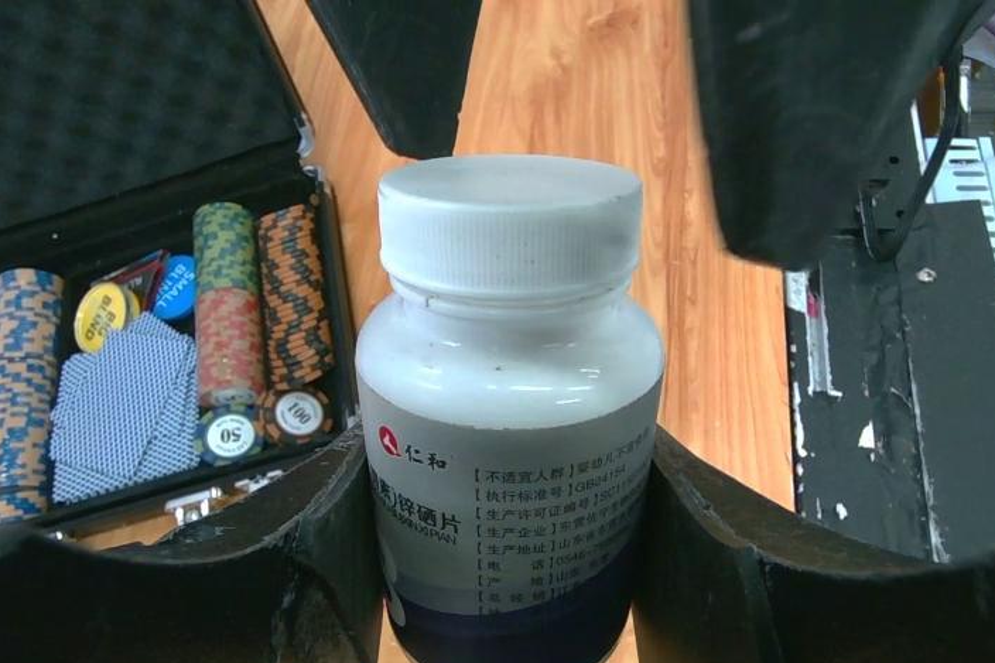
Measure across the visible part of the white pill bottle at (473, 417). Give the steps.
Real span ≈ 4.3 cm
Edge pixels: (362, 417), (655, 417)
Span in pixels = 655 - 362 = 293 px
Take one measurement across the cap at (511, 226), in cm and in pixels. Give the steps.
Real span ≈ 3.5 cm
Edge pixels: (380, 226), (639, 226)
Span in pixels = 639 - 380 = 259 px
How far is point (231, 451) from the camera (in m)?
0.360
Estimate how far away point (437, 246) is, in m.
0.076
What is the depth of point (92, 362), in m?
0.394
